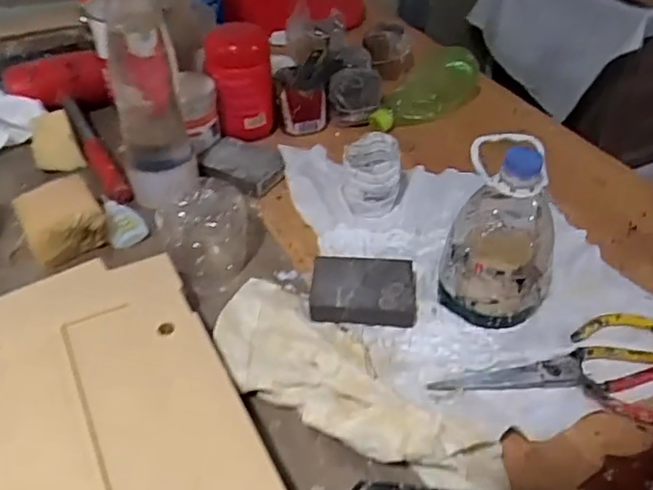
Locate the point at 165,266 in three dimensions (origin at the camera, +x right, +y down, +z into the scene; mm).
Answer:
(-155, 21, 603)

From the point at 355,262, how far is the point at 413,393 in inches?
5.67

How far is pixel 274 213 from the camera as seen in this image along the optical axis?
2.357ft

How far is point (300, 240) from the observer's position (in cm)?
68.7

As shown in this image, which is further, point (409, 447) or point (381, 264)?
point (381, 264)

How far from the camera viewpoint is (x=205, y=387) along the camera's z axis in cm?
48.9

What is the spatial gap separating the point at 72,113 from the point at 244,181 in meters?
0.267

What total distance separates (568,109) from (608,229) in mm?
622

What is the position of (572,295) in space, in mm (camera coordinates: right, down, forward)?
(249, 51, 633)

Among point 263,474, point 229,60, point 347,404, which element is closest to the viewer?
point 263,474

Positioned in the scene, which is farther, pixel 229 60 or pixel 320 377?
pixel 229 60

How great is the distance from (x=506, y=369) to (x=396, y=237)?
20.5 centimetres

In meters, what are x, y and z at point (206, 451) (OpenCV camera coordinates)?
(-0.085, 0.145, 0.442)

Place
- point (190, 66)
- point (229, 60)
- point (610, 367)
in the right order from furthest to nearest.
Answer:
point (190, 66) > point (229, 60) > point (610, 367)

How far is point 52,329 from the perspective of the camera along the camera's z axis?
0.537 metres

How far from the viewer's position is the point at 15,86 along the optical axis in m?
0.848

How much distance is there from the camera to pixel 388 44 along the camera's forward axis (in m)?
0.929

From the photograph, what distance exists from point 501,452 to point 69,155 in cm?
63.3

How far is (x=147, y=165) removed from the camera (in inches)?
29.21

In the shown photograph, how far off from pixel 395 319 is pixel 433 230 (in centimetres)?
14.4

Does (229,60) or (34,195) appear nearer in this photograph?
(34,195)

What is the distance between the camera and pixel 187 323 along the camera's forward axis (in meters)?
0.546

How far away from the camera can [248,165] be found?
0.752 metres
